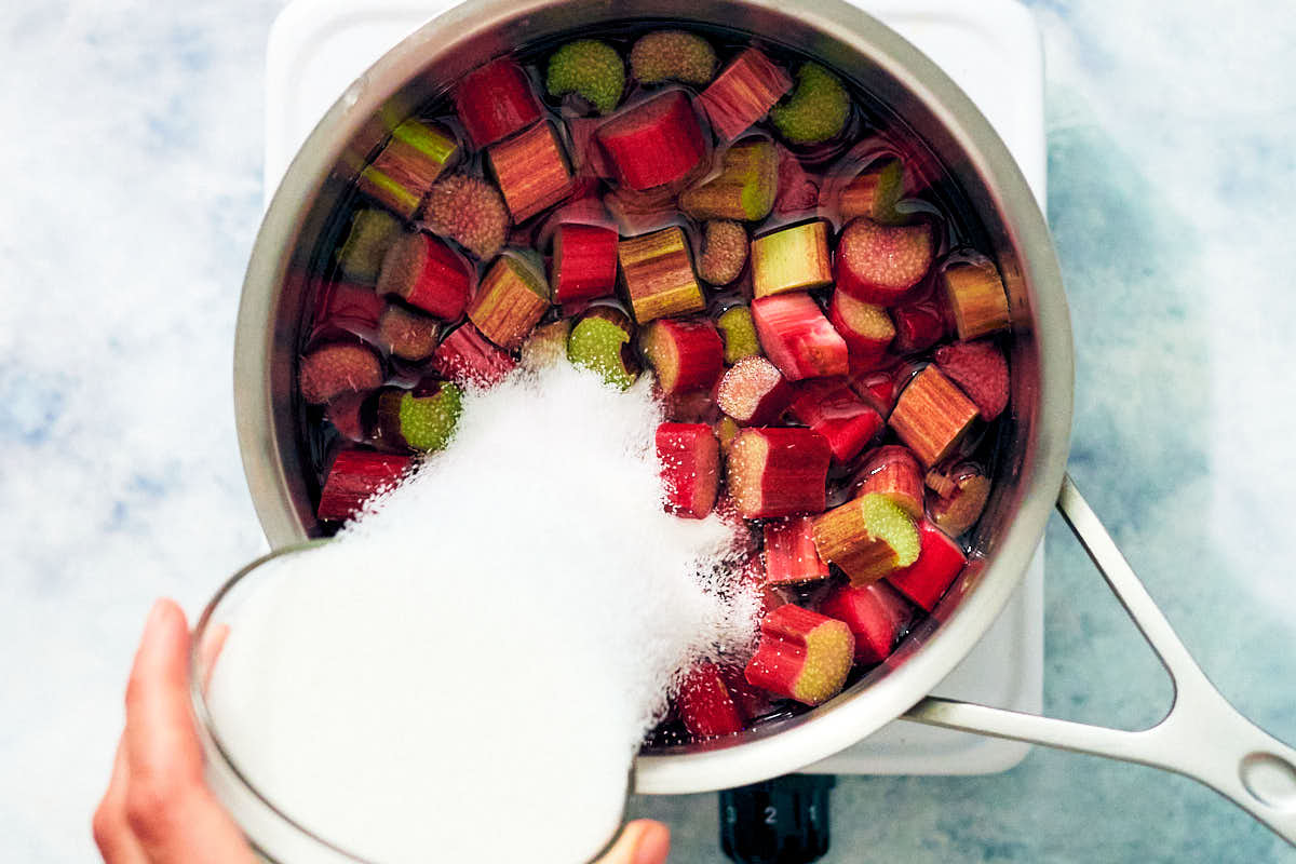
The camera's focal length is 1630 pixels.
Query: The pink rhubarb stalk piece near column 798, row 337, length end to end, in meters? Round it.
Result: Around 0.03 meters long.
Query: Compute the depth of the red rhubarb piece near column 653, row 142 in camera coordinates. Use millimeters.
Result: Looks like 414 millimeters.
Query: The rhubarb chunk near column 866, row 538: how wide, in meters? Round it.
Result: Somewhere near 0.02 meters.
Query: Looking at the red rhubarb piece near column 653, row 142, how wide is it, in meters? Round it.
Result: Just about 0.02 meters.
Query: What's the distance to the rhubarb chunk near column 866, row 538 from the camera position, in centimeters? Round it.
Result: Around 41 centimeters.
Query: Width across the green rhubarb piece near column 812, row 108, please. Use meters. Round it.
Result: About 0.02 meters across.
